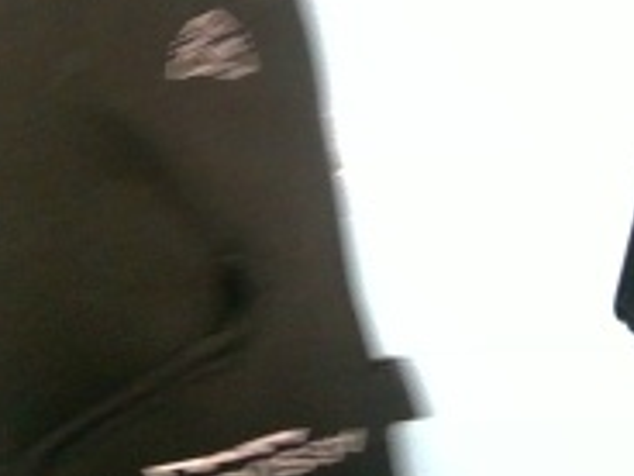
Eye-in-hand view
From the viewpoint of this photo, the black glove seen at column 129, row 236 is 14.2 cm away.
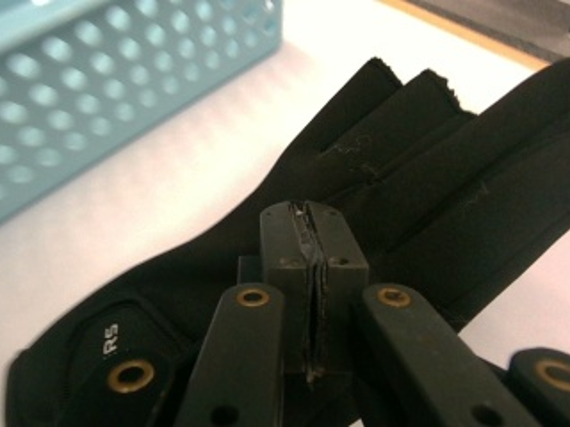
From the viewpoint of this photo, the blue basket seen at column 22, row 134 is 16.9 cm away.
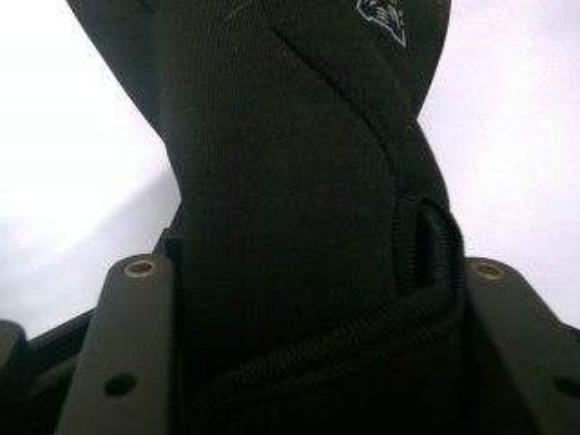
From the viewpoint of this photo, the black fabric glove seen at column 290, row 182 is 7.3 cm away.
